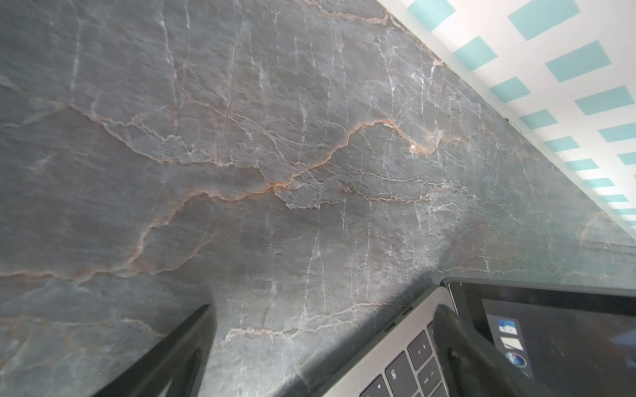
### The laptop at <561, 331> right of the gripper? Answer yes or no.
Yes

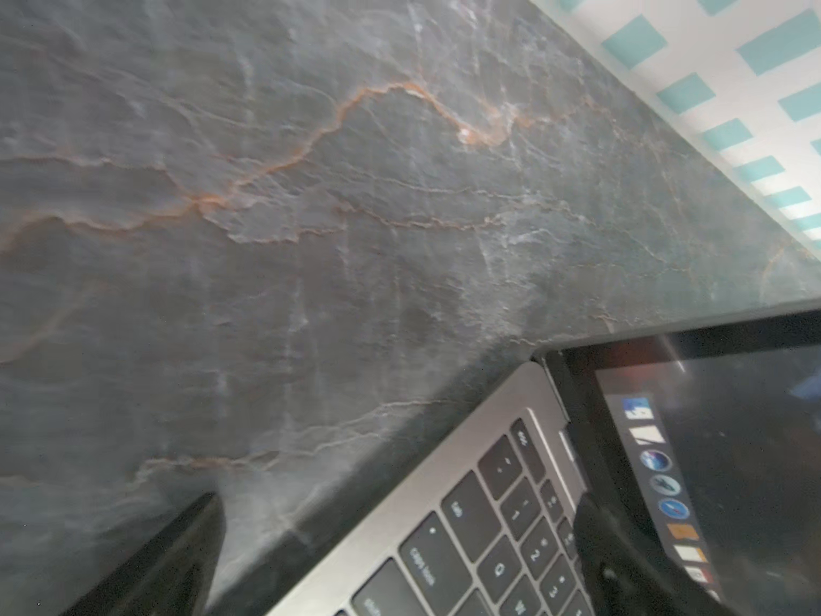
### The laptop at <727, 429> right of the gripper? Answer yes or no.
Yes

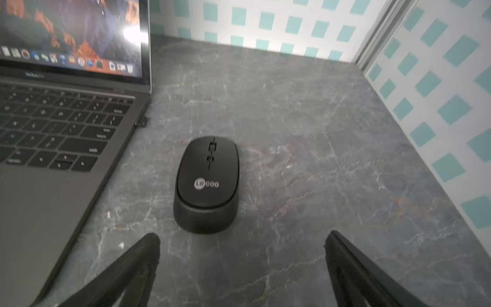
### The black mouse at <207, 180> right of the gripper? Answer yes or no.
No

